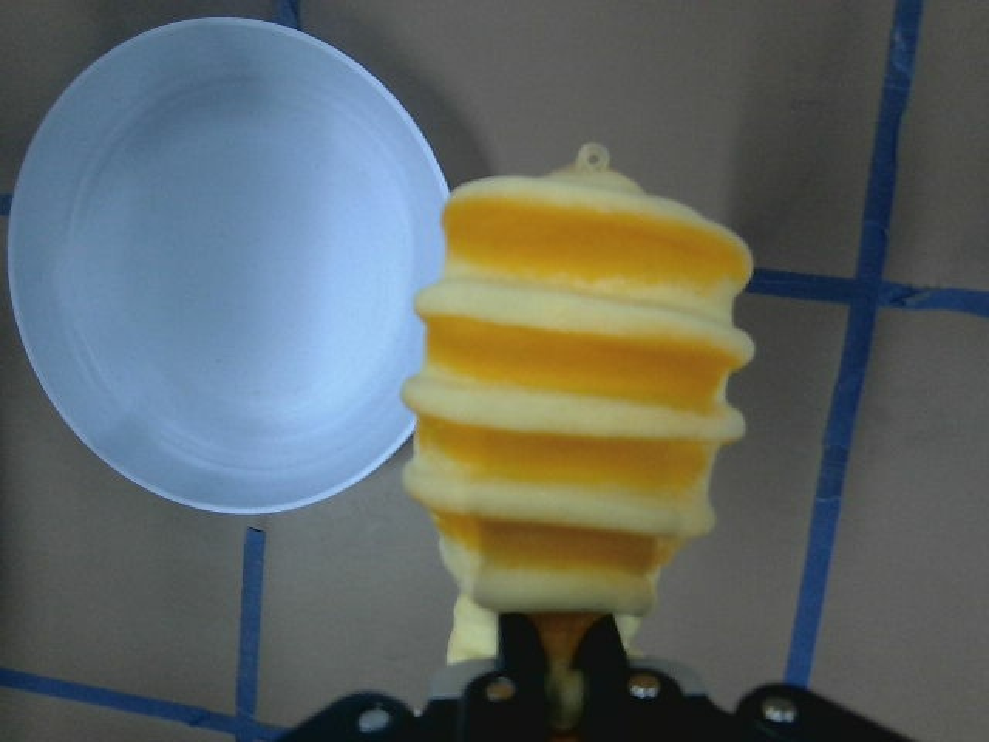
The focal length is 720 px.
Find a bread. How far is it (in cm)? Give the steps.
Position in the image: (581, 401)
Opposite edges: (407, 404), (730, 404)
Size in pixels = 730 - 407 = 323 px
True size ~ 6.0 cm
Depth = focal length * true size / size in pixels = 720 * 6.0 / 323 = 13.4 cm
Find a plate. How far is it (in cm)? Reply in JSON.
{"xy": [217, 263], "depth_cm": 31.9}
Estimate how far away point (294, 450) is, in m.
0.325
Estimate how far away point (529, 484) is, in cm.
12.5
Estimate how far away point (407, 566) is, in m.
0.326
